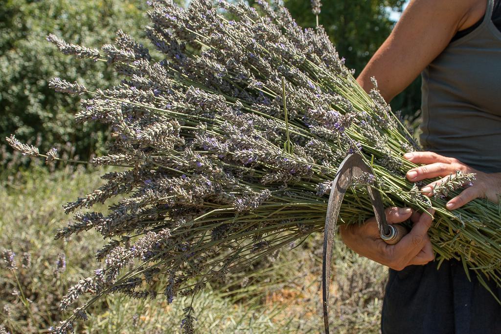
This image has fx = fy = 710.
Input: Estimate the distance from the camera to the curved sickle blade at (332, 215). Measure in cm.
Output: 84cm
